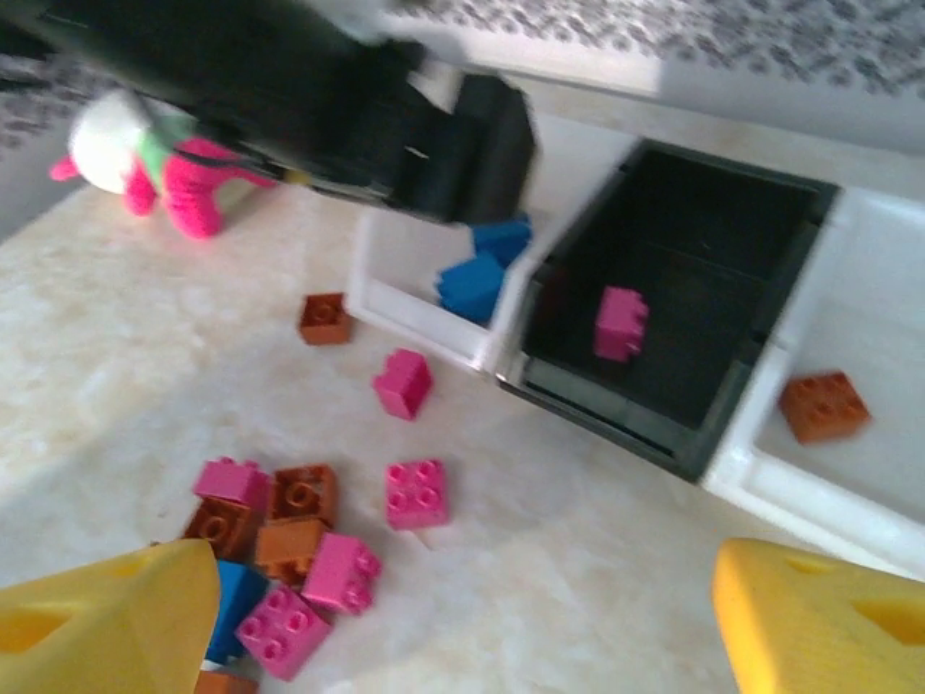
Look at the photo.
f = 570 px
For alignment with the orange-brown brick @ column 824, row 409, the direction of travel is right.
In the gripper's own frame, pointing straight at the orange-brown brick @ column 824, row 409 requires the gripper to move down.
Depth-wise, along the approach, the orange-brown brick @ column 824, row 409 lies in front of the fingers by 18.4 centimetres.
